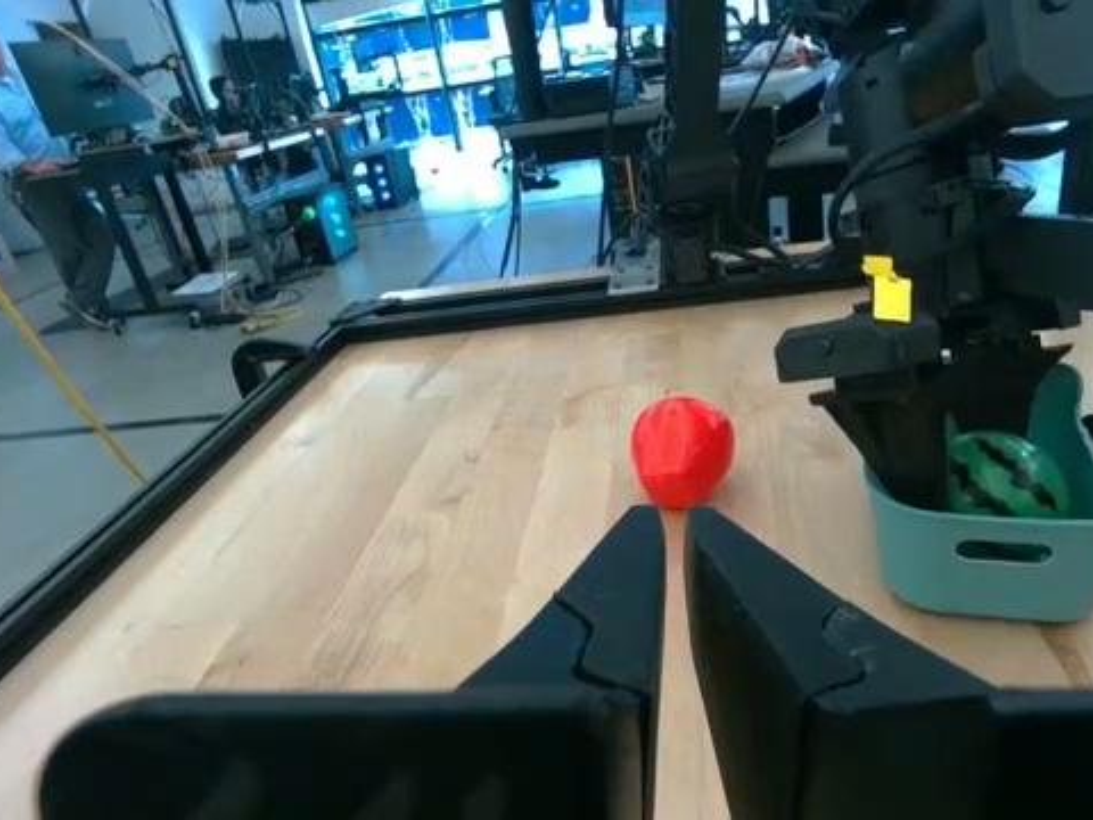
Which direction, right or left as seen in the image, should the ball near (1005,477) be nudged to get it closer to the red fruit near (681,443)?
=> Left
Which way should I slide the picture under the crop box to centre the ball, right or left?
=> Left
